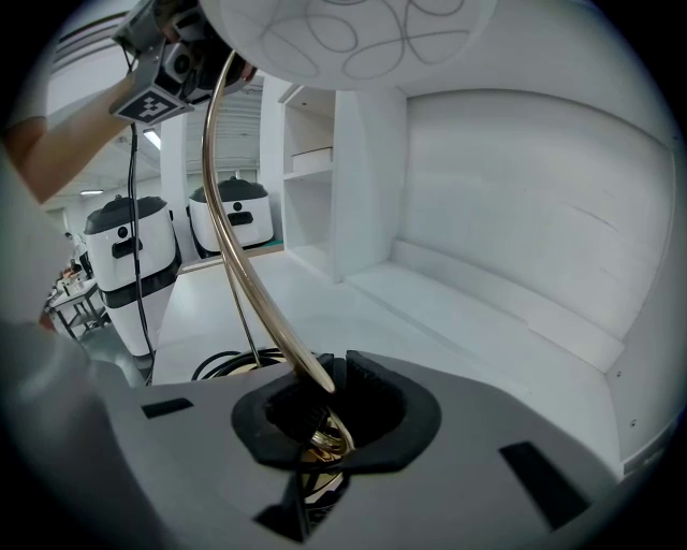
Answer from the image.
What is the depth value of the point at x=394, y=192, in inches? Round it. Estimated at 16 inches.
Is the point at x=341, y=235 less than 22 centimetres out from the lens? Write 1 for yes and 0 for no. 0
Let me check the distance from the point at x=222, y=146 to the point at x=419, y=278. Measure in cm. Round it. Roughly 528 centimetres in a straight line.
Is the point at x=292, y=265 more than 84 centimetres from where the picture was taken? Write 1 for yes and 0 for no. 0
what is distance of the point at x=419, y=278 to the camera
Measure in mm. The depth is 409 millimetres.
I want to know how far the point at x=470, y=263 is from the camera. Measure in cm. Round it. I'd estimate 34 centimetres.
